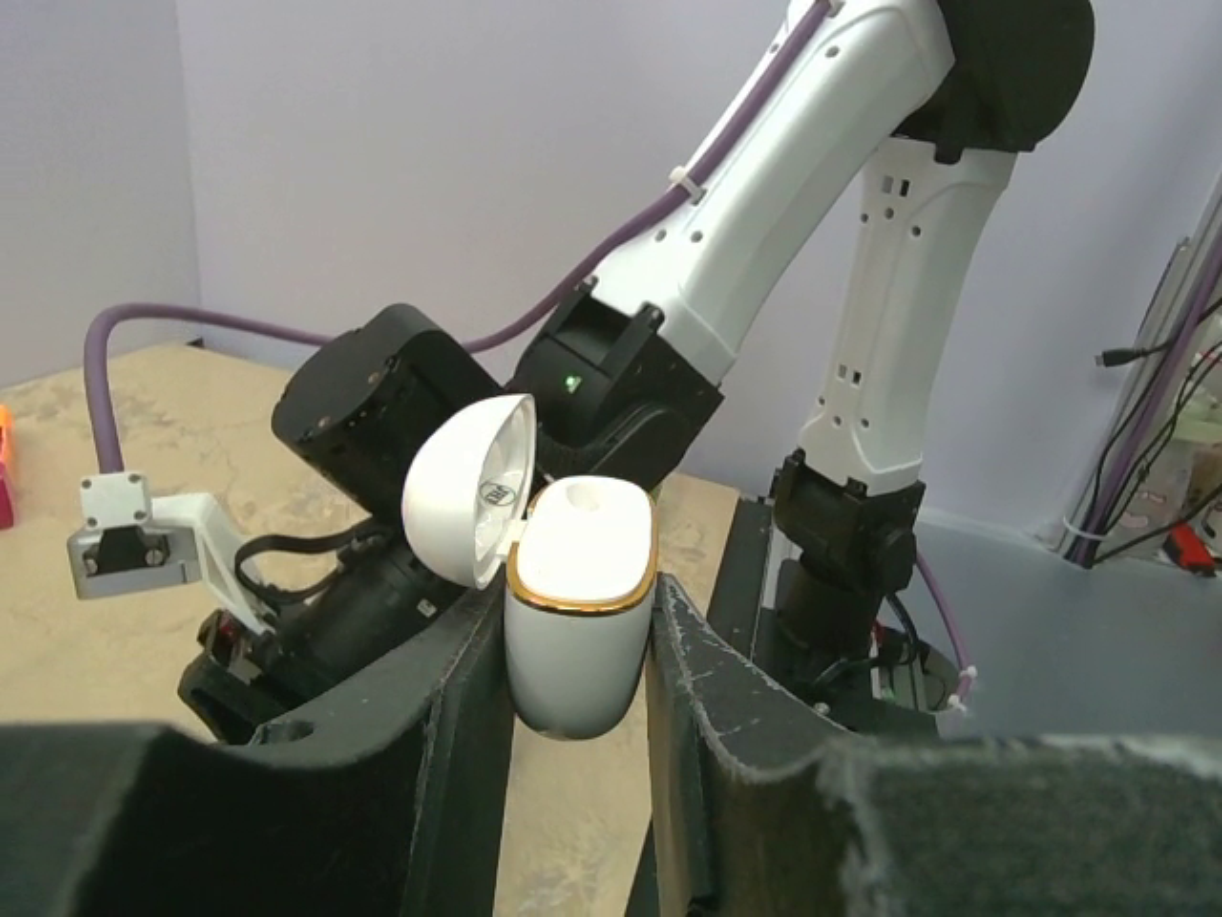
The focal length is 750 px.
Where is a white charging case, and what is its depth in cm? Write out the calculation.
Pixel: (579, 553)
Endpoints: (460, 413), (636, 686)
Size in the image = √((636 − 460)² + (686 − 413)²) = 325 px
Actual size ≈ 5.3 cm
Distance from the camera = focal length × actual size / size in the image = 750 × 5.3 / 325 = 12.2 cm
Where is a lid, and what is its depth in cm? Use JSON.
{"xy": [472, 472], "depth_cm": 11.1}
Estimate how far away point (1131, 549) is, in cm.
72.8
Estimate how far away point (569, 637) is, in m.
0.104
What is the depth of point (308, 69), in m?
0.777
